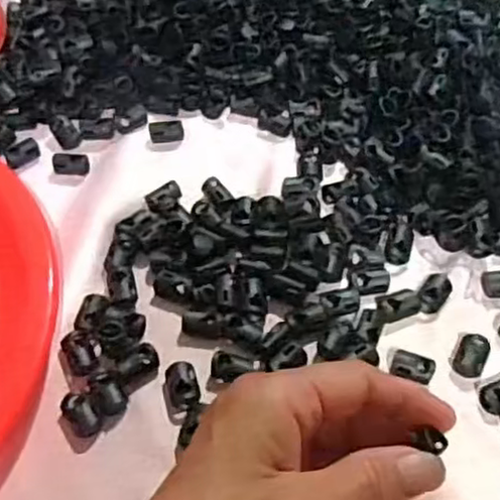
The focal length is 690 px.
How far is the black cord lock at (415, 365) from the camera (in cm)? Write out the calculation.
Endpoints: (391, 359), (434, 373)
Actual size: about 2.2 cm
Apparent size = sqrt((434 - 391)^2 + (373 - 359)^2) = 45 px
Depth = focal length * actual size / apparent size = 690 * 2.2 / 45 = 33.7 cm
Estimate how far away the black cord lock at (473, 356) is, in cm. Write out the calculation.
Endpoints: (479, 334), (462, 377)
Actual size: about 2.2 cm
Apparent size = sqrt((479 - 462)^2 + (377 - 334)^2) = 46 px
Depth = focal length * actual size / apparent size = 690 * 2.2 / 46 = 33.0 cm
